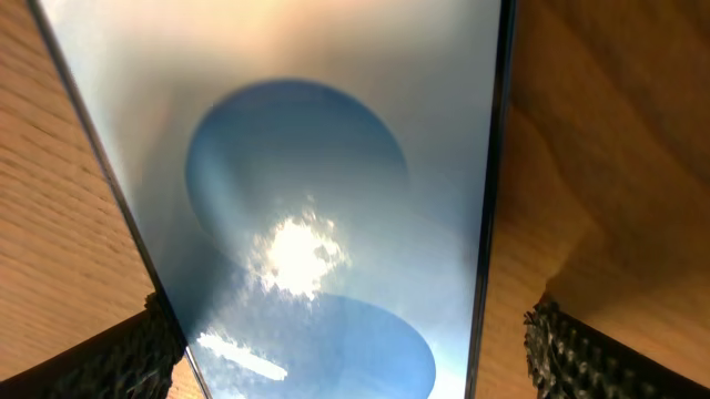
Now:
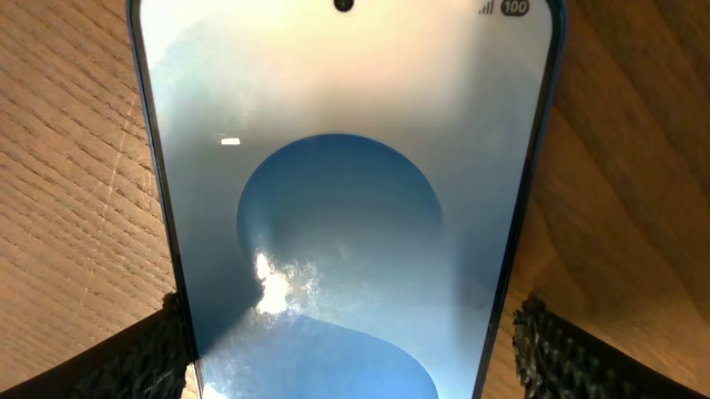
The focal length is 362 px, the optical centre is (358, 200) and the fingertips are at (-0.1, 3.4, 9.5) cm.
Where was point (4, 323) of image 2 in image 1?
[9, 311]
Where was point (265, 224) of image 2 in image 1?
[224, 183]
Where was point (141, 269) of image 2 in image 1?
[124, 248]
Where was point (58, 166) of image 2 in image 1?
[15, 148]
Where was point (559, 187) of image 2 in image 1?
[565, 109]
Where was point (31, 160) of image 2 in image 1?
out of view
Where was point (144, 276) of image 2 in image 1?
[129, 254]
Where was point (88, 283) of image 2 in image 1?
[76, 265]
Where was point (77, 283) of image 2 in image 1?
[66, 267]
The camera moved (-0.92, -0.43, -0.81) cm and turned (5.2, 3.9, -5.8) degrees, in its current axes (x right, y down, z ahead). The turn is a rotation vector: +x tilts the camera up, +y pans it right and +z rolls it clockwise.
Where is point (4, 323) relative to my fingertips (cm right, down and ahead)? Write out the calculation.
Match in image 1: (9, 311)
Lens distortion: small
With the camera's turn undone = (9, 311) rotated by (-5.2, -3.9, 5.8) degrees = (-66, 316)
Shift in x = -66 - 4 = -70 px
Pixels from centre = -66 - 358 = -424 px
Depth = (focal length · move right - pixels from centre · move ahead) / shift = (362 · (-0.92) - (-424) · (-0.81)) / (-70) = (-333.04 - 343.44) / (-70) = -676.48 / (-70) = 9.7 cm
Right of the camera ≈ -9.6 cm
Down from the camera ≈ 3.3 cm
From the fingertips = (right, down, depth) - fingertips = (-9.6, 3.3, 9.7) - (-0.1, 3.4, 9.5) = (-9.5, -0.1, 0.2) cm
Between the fingers? no
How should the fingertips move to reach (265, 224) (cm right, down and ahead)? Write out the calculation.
Match in image 1: (224, 183)
Lens distortion: small
With the camera's turn undone = (224, 183) rotated by (-5.2, -3.9, 5.8) degrees = (196, 201)
Shift in x = 196 - 265 = -69 px
Pixels from centre = 196 - 358 = -162 px
Depth = (focal length · move right - pixels from centre · move ahead) / shift = (362 · (-0.92) - (-162) · (-0.81)) / (-69) = (-333.04 - 131.22) / (-69) = -464.26 / (-69) = 6.7 cm
Right of the camera = (x - centre x) · depth / focal length = (265 - 358) · 6.7 / 362 = -1.7 cm
Down from the camera = (y - centre y) · depth / focal length = (224 - 200) · 6.7 / 362 = 0.4 cm
From the fingertips = (right, down, depth) - fingertips = (-1.7, 0.4, 6.7) - (-0.1, 3.4, 9.5) = (-1.6, -3.0, -2.8) cm
Between the fingers? no
